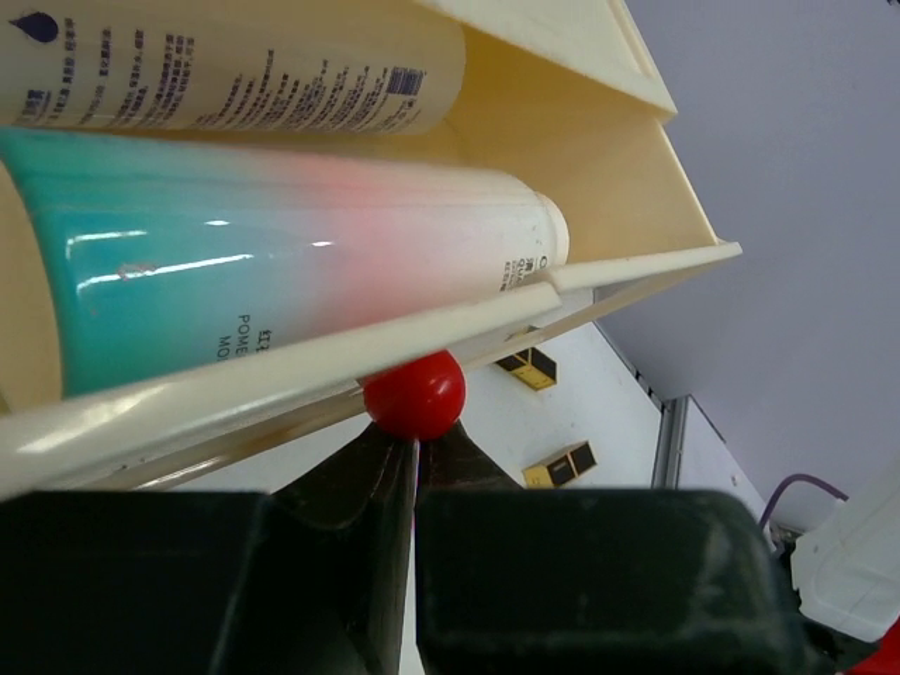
the small white bottle located at <92, 63> left/right from fingers (meters):
left by 0.044
